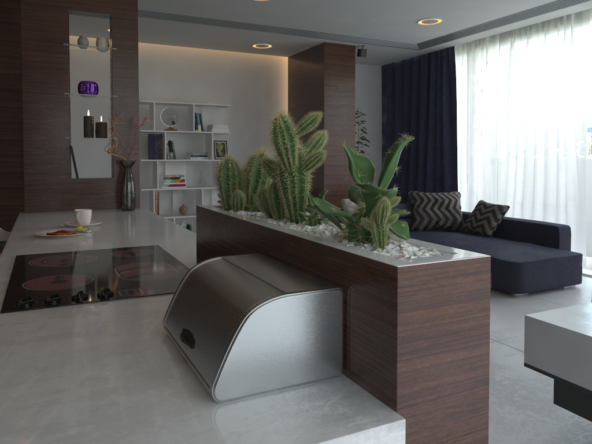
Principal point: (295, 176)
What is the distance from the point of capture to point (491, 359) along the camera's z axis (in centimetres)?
282

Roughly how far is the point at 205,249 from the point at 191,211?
539cm

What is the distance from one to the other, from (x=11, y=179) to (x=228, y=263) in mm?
4062

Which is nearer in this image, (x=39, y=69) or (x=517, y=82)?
(x=39, y=69)

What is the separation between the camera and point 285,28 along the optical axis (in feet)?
18.4

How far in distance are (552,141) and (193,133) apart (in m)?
4.22

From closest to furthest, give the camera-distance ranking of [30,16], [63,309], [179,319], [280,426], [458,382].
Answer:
1. [280,426]
2. [458,382]
3. [179,319]
4. [63,309]
5. [30,16]

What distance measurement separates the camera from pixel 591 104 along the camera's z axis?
16.8ft

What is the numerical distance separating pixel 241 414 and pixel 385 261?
0.96 feet

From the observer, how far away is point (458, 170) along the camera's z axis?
666 centimetres

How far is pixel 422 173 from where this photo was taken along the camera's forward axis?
713cm

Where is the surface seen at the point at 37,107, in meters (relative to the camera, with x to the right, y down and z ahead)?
(-1.68, -0.45, 3.32)

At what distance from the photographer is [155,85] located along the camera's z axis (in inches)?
258

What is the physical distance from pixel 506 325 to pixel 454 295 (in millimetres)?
3027

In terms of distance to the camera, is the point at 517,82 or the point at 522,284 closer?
the point at 522,284

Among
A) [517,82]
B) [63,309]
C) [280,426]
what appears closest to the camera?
[280,426]

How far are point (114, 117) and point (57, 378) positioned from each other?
2.95 m

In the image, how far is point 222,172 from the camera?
1474 millimetres

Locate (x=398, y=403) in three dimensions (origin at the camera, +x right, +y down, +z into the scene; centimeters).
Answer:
(14, 32, 71)

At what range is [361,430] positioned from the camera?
2.17ft

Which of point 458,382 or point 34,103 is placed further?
point 34,103

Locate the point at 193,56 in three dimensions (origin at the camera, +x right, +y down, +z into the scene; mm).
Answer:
(-1358, -1581, 6756)

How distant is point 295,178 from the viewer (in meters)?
1.16
